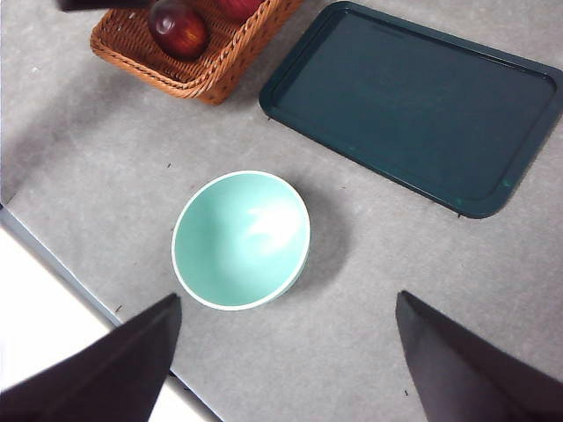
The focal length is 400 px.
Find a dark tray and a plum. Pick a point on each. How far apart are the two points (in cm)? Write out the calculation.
Dark tray: pixel (413, 105), depth ≈ 38.8 cm
Plum: pixel (178, 29), depth ≈ 44.1 cm
Difference in the image plane ≈ 26.3 cm
Depth difference = 44.1 - 38.8 = 5.3 cm
Distance = √(difference in the image plane² + depth difference²) = √(26.3² + 5.3²) = 26.8 cm
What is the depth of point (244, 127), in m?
0.434
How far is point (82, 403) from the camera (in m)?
0.074
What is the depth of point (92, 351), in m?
0.087
